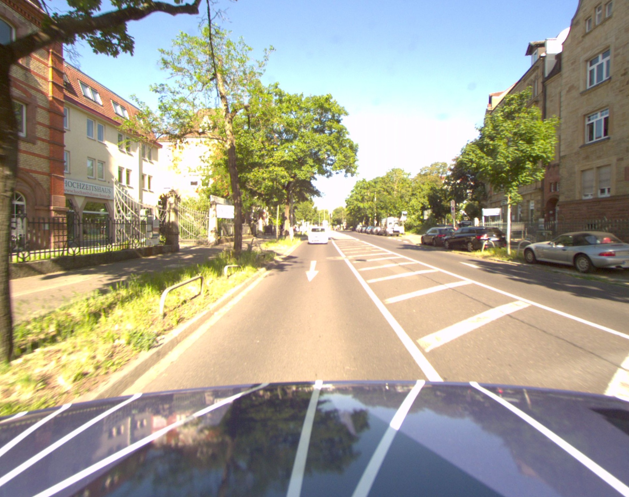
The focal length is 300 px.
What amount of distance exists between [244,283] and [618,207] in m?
21.5

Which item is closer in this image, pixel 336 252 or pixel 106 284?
pixel 106 284

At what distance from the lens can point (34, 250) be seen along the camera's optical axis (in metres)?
13.9

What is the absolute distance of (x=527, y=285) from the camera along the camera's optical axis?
9392 millimetres

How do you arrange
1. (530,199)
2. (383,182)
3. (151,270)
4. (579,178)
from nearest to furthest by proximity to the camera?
(151,270) < (579,178) < (530,199) < (383,182)

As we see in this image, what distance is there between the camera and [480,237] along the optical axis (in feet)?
54.9

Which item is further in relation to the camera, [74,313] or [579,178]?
[579,178]

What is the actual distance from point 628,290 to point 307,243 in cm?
2093

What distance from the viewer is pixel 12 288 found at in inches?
265

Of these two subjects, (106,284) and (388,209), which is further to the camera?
(388,209)

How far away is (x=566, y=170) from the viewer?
803 inches

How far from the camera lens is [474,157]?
13294mm

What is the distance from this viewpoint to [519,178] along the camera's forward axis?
519 inches

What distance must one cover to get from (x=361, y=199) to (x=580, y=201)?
174ft

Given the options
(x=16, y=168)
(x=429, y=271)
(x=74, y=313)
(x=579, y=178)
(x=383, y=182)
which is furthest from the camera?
(x=383, y=182)

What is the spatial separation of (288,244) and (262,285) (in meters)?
13.4

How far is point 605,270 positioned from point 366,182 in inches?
2644

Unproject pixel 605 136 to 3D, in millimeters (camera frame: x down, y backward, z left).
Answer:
(-7746, -20048, -20157)

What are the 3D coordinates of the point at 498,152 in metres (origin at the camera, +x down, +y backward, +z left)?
(-4.08, -12.38, -7.81)

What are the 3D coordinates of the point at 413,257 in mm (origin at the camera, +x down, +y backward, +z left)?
(474, -17397, -5753)

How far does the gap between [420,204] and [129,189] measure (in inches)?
1766

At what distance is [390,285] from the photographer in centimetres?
888

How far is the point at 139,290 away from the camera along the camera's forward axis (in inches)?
233
